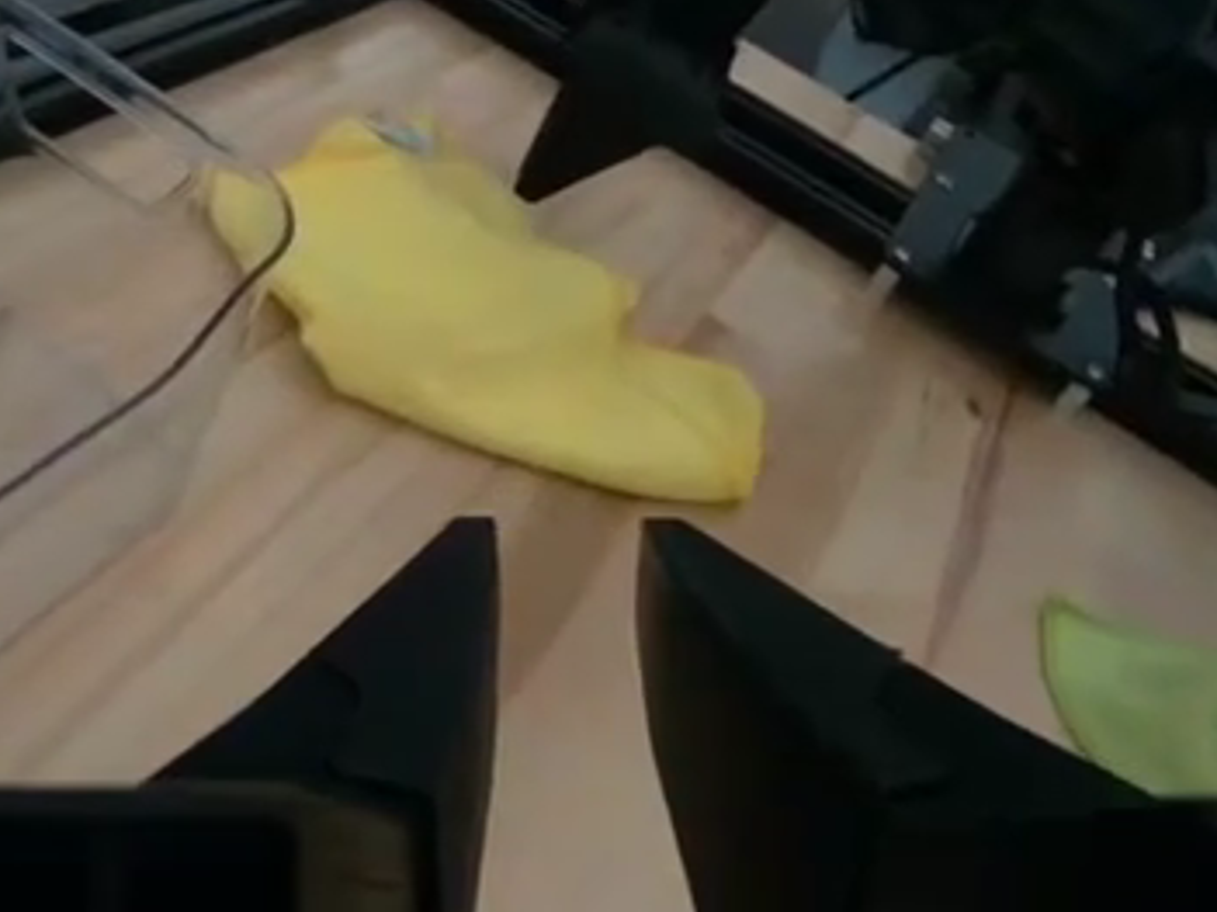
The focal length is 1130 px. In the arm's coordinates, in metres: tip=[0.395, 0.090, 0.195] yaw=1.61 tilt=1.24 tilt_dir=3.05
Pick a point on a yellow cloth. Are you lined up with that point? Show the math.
Yellow cloth: pixel (462, 320)
Going straight down, the gripper lands: below the image
Error right in the image ≈ 0.038 m
Error up in the image ≈ 0.264 m
Image right, in the arm's axes = (cos(yaw), sin(yaw)) = (cos(1.61), sin(1.61)) = (-0.039, 0.999)
Image up, in the arm's axes = (-sin(yaw), cos(yaw)) = (-0.999, -0.039)
Move = error right * image right + error up * image up = 0.038 * (-0.039, 0.999) + 0.264 * (-0.999, -0.039) = (-0.265, 0.028) m
New position = tip + move = (0.395, 0.090) + (-0.265, 0.028) = (0.130, 0.118) m
Distance to move = sqrt((-0.265)^2 + 0.028^2) = 0.266 m
Lined up (within 0.02 m)? 0.266 >= 0.02, so no
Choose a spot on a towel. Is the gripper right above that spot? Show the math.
Towel: pixel (1204, 723)
Going straight down, the gripper lands: below the image
Error right in the image ≈ 0.306 m
Error up in the image ≈ 0.145 m
Image right, in the arm's axes = (cos(yaw), sin(yaw)) = (cos(1.61), sin(1.61)) = (-0.039, 0.999)
Image up, in the arm's axes = (-sin(yaw), cos(yaw)) = (-0.999, -0.039)
Move = error right * image right + error up * image up = 0.306 * (-0.039, 0.999) + 0.145 * (-0.999, -0.039) = (-0.157, 0.300) m
New position = tip + move = (0.395, 0.090) + (-0.157, 0.300) = (0.238, 0.390) m
Distance to move = sqrt((-0.157)^2 + 0.300^2) = 0.339 m
Lined up (within 0.02 m)? 0.339 >= 0.02, so no
